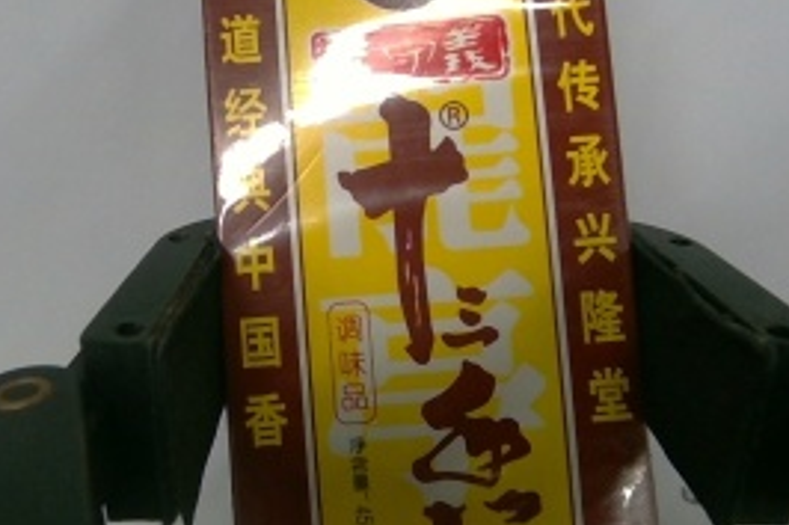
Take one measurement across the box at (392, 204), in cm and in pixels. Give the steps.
Actual size: about 5.1 cm
Edge pixels: (217, 217), (622, 189)
Size in the image = sqrt((622 - 217)^2 + (217 - 189)^2) = 406 px
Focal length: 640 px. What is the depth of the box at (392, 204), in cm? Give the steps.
Depth = focal length * actual size / size in the image = 640 * 5.1 / 406 = 8.0 cm
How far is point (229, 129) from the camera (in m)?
0.083
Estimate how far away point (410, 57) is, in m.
0.082
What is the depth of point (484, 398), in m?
0.078
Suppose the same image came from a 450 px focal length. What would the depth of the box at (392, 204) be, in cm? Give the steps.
Depth = focal length * actual size / size in the image = 450 * 5.1 / 406 = 5.7 cm
